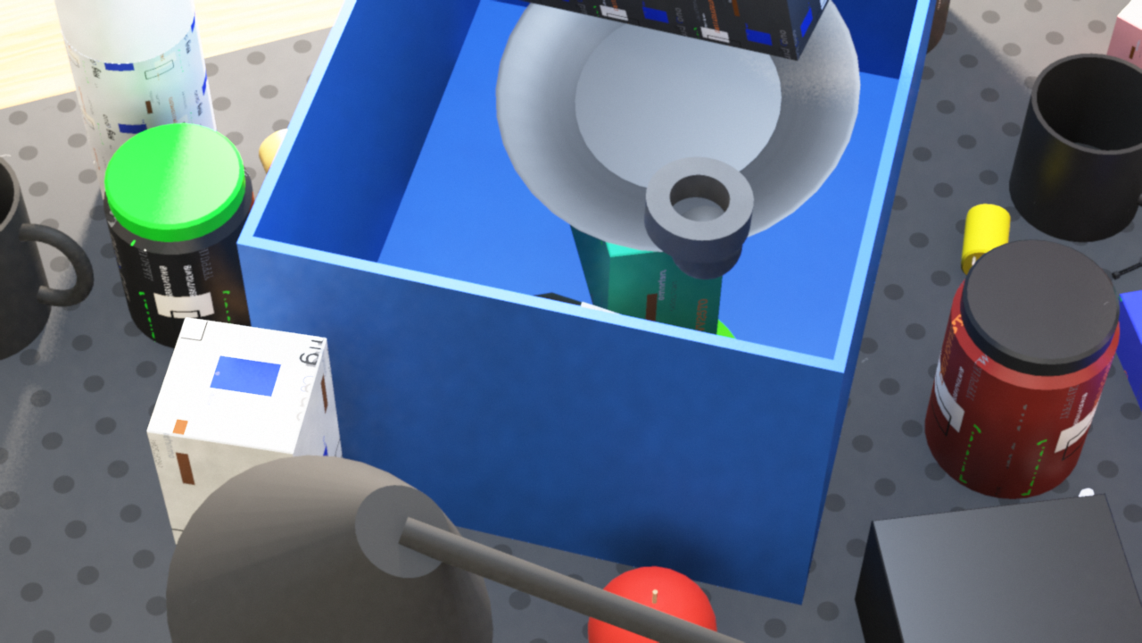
<question>Say the depth of the plate at [665, 107]. (Unit: feet) Digits only.</question>
<answer>4.3</answer>
<question>How far away from the viewer does the mug at [28, 270] sit in feet? Digits only.</question>
<answer>4.3</answer>
<question>Depth reading at the jar at [1022, 368] in feet? Digits only.</question>
<answer>3.9</answer>
<question>how far away is the surface at [35, 121] from the camera in this shot
(Unit: feet) Digits only.</question>
<answer>4.7</answer>
<question>Say which is more distant from the camera: the surface at [411, 107] or the surface at [775, 520].</question>
<answer>surface at [411, 107]</answer>
<question>Which is closer to where the photo was taken from, the surface at [557, 26] or the surface at [815, 360]?</question>
<answer>surface at [815, 360]</answer>
<question>Depth of the surface at [1097, 489] from the viewer in feet? Digits only.</question>
<answer>4.2</answer>
<question>Compute the depth of the surface at [9, 517] in camera coordinates. (Unit: feet) Digits only.</question>
<answer>4.2</answer>
